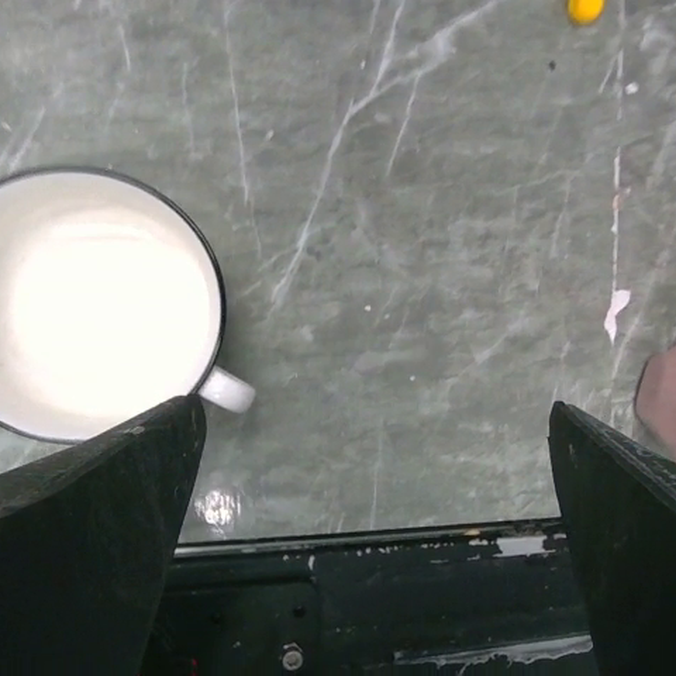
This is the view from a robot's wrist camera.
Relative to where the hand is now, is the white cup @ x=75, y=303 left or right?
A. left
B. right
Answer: A
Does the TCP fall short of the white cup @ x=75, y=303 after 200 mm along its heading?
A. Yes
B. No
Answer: B
